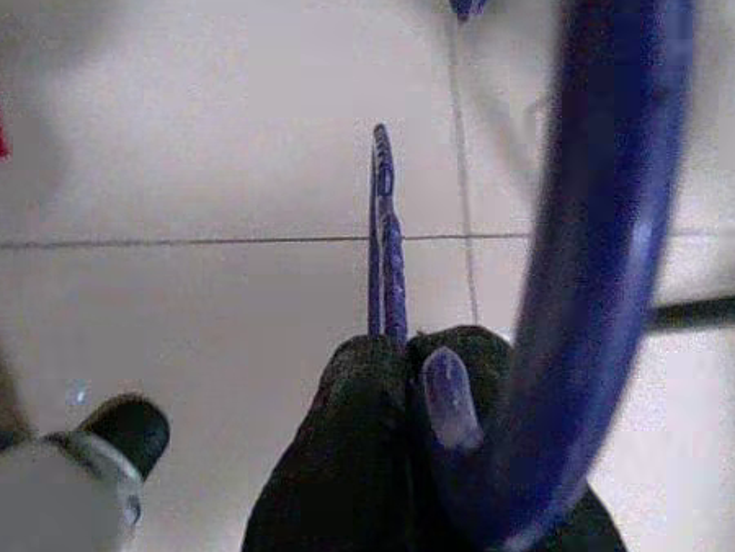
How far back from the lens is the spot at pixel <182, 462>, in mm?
594 millimetres.
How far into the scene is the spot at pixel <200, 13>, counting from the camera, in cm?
64.6 centimetres.
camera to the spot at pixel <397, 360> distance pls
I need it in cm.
7.9 centimetres.
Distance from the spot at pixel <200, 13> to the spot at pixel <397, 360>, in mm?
650 millimetres.
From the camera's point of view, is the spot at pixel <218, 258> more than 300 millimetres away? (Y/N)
Y.
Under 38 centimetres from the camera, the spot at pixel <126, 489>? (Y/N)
Y.
